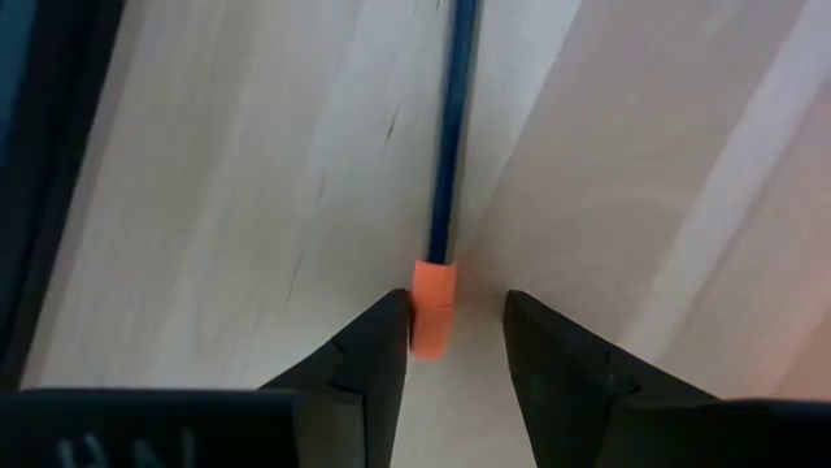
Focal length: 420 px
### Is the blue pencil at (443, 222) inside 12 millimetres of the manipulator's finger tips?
No

